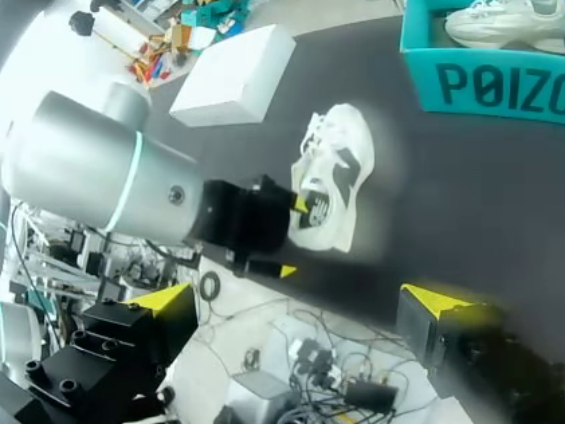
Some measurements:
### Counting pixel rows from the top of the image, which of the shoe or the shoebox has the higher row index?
The shoe

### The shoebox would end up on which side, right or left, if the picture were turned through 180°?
Left

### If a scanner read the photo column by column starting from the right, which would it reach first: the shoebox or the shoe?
The shoebox

